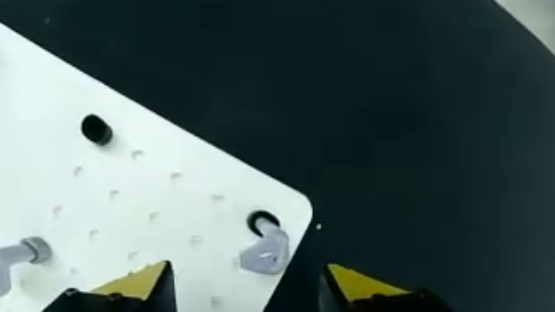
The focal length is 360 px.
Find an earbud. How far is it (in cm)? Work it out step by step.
Pixel: (265, 251)
Endpoints: (257, 274), (278, 227)
Size in pixels = √((278 - 257)² + (274 - 227)²) = 51 px
Physical size ≈ 1.8 cm
Depth = focal length · physical size / size in pixels = 360 · 1.8 / 51 = 12.7 cm
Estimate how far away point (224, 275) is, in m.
0.145
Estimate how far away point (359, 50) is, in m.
0.183
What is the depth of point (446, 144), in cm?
18.0
